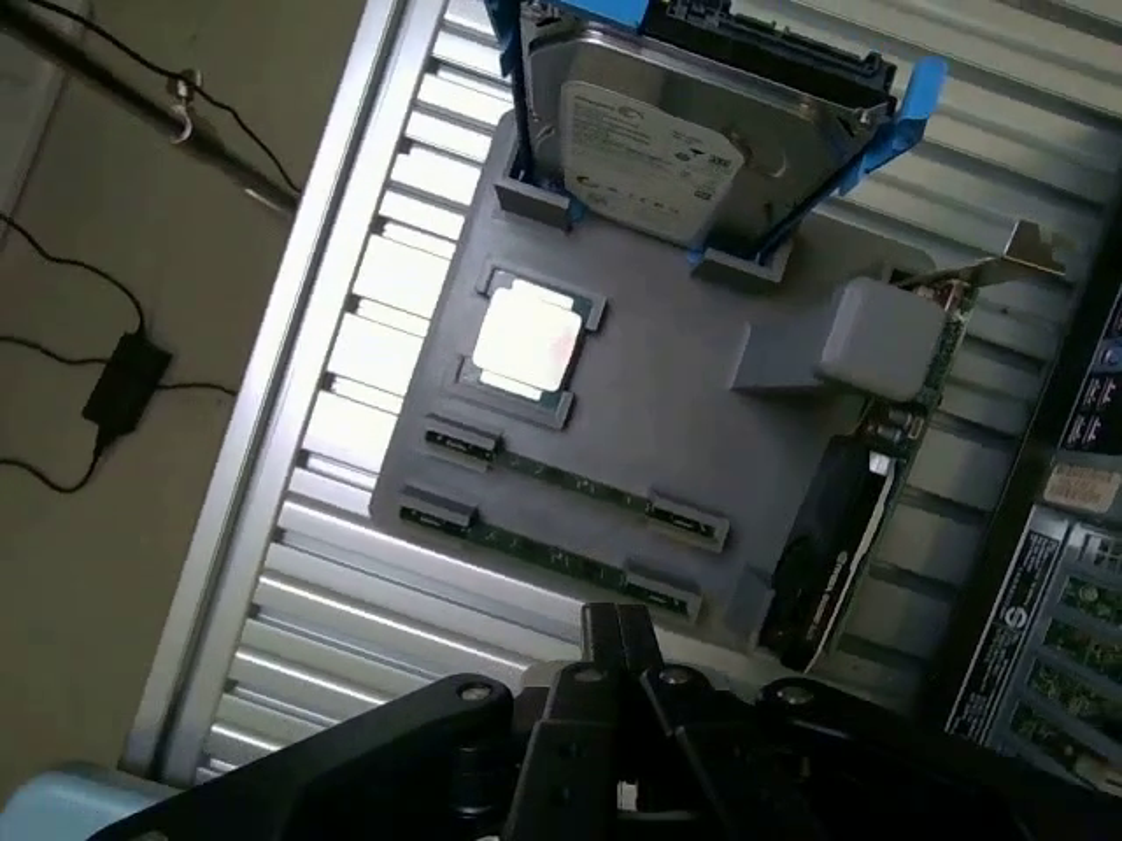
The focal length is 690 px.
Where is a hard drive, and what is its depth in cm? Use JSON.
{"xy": [675, 148], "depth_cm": 22.2}
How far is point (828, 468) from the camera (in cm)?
28.8
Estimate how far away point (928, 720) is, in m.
0.32
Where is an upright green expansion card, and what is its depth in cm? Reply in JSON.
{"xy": [859, 508], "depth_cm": 25.3}
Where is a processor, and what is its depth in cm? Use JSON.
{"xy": [528, 342], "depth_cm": 31.1}
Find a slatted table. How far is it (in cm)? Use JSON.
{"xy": [353, 528], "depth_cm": 33.7}
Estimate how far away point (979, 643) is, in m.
0.32
